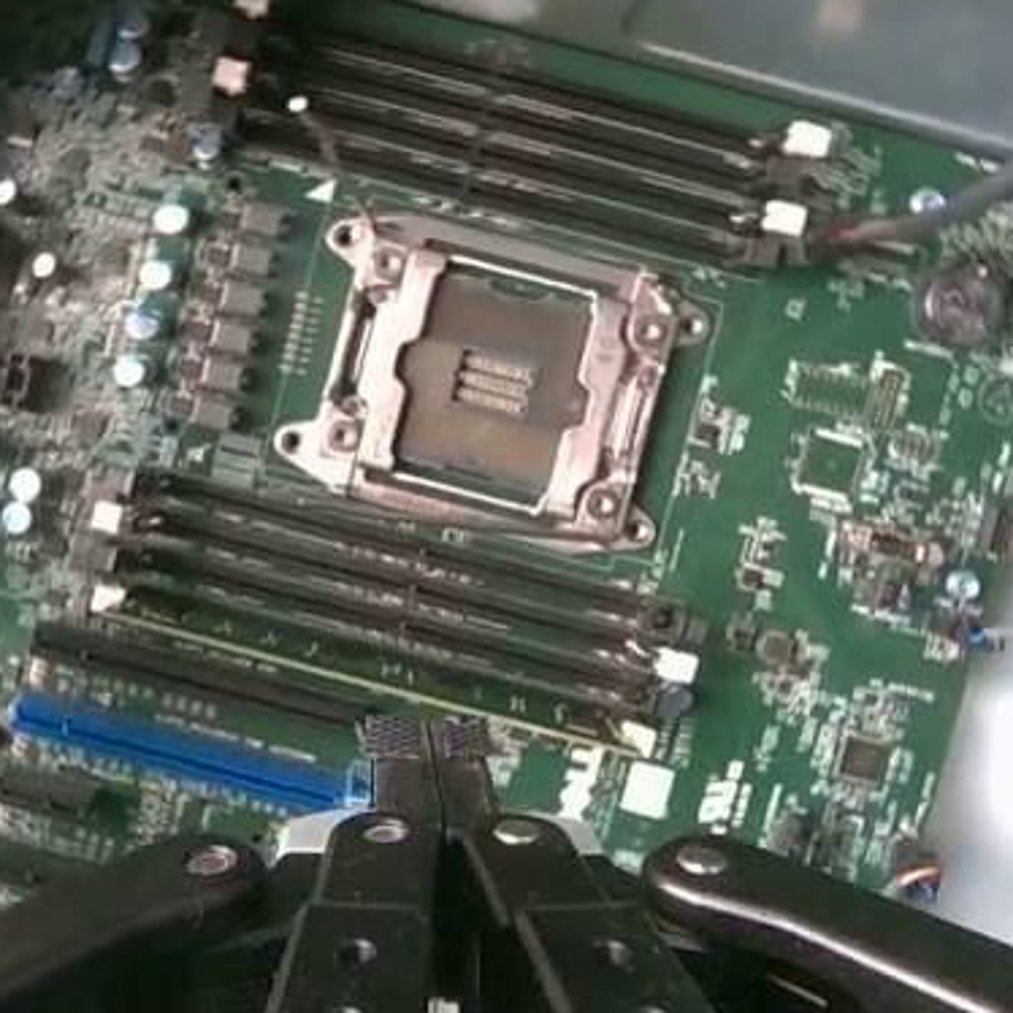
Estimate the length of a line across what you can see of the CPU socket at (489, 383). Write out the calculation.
Real span ≈ 8.4 cm
Edges: (336, 345), (648, 424)
Span in pixels = √((648 − 336)² + (424 − 345)²) = 322 px
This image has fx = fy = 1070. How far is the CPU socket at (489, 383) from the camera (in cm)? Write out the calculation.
Depth = focal length × real span / span in pixels = 1070 × 8.4 / 322 = 27.9 cm
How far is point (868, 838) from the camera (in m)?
0.28
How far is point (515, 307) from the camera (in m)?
0.28
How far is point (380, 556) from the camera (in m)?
0.28
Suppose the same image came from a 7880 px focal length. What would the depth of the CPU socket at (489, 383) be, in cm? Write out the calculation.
Depth = focal length × real span / span in pixels = 7880 × 8.4 / 322 = 205.6 cm
